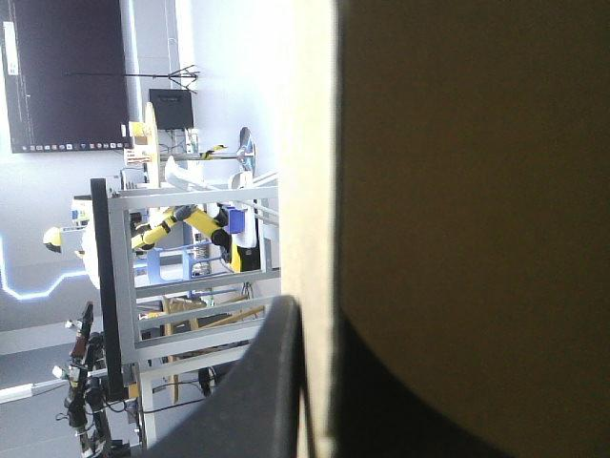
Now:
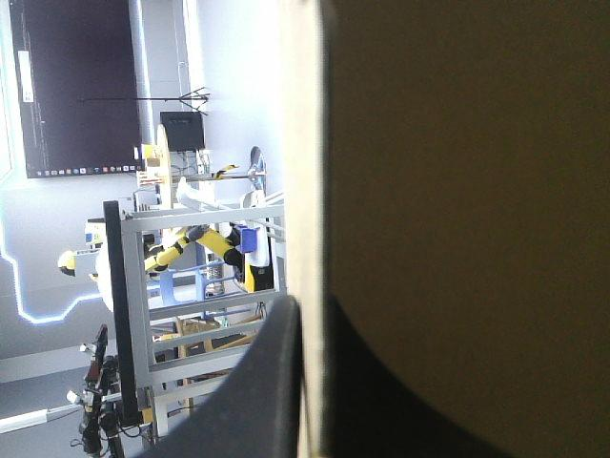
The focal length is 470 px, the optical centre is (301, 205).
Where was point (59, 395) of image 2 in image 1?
[45, 370]
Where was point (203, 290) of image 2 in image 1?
[190, 270]
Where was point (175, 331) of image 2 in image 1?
[161, 309]
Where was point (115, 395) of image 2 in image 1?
[101, 371]
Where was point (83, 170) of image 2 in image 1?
[69, 146]
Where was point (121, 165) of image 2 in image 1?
[108, 142]
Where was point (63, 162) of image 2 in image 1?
[49, 138]
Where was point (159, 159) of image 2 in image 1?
[147, 137]
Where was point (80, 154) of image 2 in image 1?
[66, 129]
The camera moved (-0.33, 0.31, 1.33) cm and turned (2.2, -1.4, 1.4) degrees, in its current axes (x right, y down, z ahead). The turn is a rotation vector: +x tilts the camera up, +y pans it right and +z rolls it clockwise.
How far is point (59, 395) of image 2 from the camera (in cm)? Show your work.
Match in image 1: (45, 370)
Lens distortion: small
Without the rotation = (45, 370) rotated by (-2.2, 1.4, -1.4) degrees = (60, 394)
Disparity in x = 60 - 59 = 1 px, too small to triangulate
Estimated depth ≈ 461.2 cm
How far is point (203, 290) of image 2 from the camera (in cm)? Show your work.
Match in image 1: (190, 270)
Lens distortion: small
Without the rotation = (190, 270) rotated by (-2.2, 1.4, -1.4) degrees = (203, 291)
Disparity in y = 291 - 290 = 1 px, too small to triangulate
Estimated depth ≈ 444.4 cm
